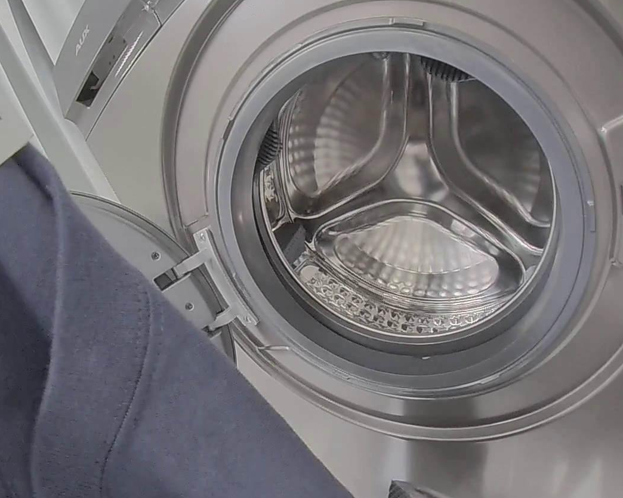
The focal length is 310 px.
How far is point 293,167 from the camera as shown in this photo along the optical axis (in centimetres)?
60.5

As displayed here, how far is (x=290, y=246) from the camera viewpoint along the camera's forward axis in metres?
0.561

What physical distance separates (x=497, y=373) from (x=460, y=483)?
191 millimetres

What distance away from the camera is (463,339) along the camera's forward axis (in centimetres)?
32.7

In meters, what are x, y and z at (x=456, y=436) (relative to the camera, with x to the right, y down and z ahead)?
(0.170, 0.192, 0.293)

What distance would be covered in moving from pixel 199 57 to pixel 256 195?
0.516ft

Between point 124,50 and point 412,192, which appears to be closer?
point 124,50

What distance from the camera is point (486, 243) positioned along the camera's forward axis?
0.512m

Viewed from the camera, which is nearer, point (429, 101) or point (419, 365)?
point (419, 365)

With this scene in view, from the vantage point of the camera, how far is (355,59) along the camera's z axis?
0.215m

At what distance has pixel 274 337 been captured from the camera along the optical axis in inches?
14.89

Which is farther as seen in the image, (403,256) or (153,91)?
(403,256)

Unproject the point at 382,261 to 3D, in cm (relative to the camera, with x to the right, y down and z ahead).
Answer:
(13.3, 2.1, 59.1)

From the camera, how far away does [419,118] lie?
475 millimetres

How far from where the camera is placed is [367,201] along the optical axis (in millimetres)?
574

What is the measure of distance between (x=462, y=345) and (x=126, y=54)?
0.468 metres

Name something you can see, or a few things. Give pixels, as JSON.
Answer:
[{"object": "garment", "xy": [142, 468]}]

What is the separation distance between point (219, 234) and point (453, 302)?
0.416 meters
